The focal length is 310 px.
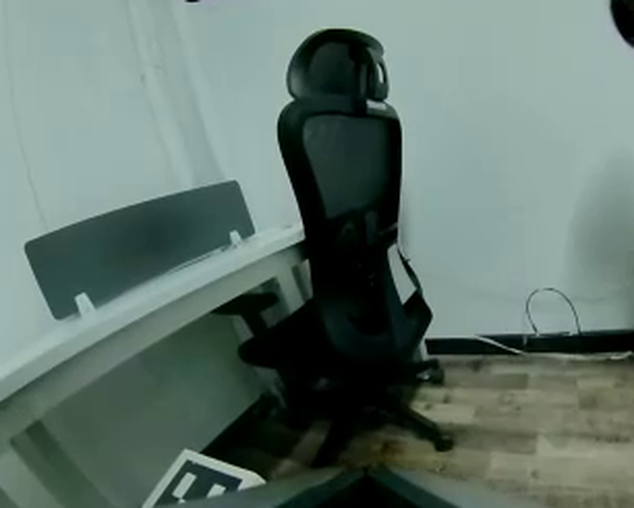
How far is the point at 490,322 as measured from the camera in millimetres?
1102

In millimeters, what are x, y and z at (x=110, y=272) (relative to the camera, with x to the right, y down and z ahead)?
(-625, 36, 894)

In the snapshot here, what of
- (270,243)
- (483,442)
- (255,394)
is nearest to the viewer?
(270,243)

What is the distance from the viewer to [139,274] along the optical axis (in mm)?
963

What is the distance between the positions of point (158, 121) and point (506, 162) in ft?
4.147

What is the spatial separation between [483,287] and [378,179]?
1.975 ft

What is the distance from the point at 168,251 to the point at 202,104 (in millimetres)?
674

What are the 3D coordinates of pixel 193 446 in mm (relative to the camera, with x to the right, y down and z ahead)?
(-507, 722, 1059)

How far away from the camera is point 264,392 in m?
1.358

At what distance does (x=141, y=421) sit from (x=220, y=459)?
37.0 cm

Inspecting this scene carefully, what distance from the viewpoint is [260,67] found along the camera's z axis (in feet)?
4.157

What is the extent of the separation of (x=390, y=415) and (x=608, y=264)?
38.11 inches

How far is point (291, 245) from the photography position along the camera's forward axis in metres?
0.687

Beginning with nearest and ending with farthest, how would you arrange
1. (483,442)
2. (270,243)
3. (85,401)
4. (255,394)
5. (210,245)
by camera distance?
(270,243) → (483,442) → (85,401) → (210,245) → (255,394)

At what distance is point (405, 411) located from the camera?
35.11 inches

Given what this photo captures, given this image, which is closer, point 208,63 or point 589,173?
point 589,173

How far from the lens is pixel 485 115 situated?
92.4 centimetres

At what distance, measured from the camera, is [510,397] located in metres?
0.885

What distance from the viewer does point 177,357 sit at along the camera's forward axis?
1116 millimetres

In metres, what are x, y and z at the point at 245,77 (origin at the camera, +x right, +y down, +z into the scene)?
(-0.317, -0.756, 1.312)

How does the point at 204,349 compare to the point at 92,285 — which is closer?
the point at 92,285

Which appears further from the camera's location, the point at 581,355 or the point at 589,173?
the point at 581,355

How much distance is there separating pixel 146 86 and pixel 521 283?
1651 millimetres
